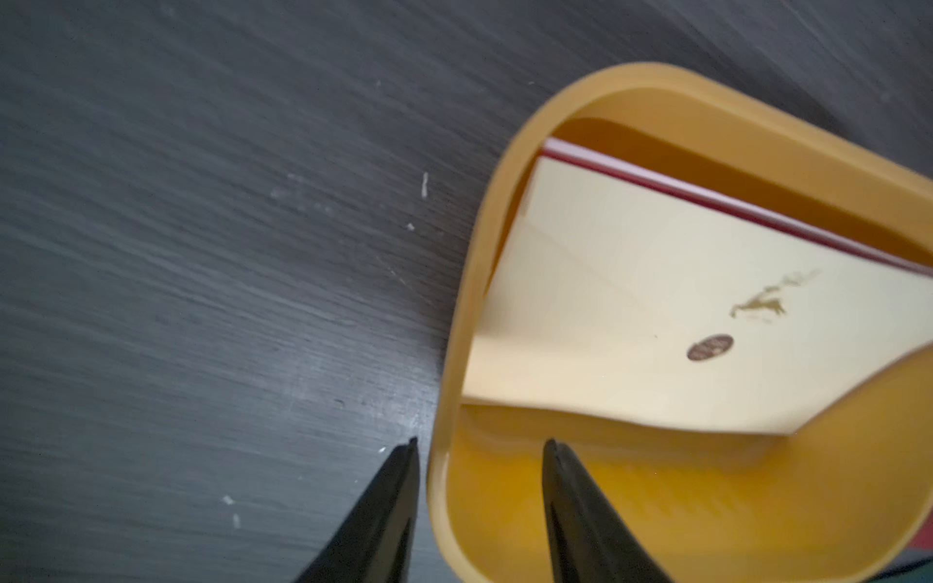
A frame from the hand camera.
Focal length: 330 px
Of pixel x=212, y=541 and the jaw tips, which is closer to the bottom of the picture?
pixel x=212, y=541
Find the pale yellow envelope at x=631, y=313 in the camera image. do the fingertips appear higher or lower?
lower
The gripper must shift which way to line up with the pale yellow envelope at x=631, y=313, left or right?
right
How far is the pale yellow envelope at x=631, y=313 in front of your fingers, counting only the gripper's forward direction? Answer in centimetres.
4.9 cm
